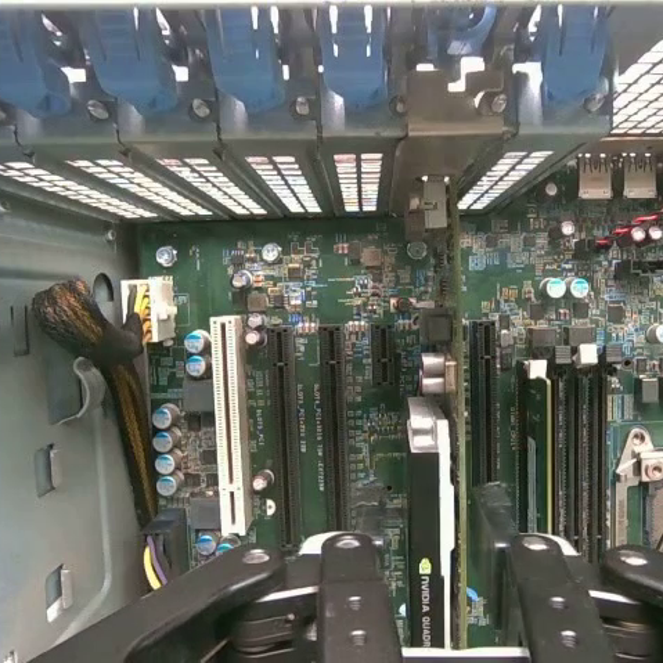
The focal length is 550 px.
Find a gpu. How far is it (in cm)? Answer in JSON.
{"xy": [431, 511], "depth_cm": 15.8}
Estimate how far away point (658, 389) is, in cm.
22.6
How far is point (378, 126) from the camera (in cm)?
11.3
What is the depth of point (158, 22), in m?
0.10
